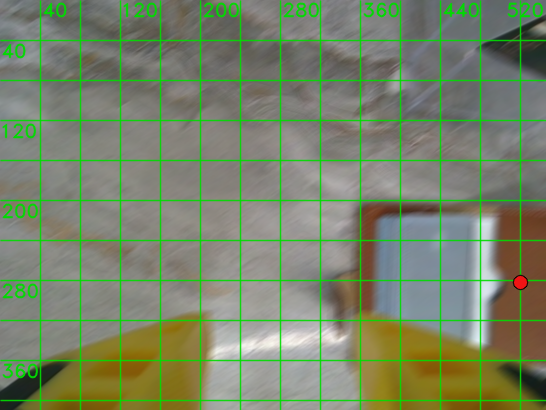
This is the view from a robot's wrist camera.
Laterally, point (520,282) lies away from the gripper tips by 16.1 cm to the right.
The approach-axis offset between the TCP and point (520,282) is 11.1 cm.
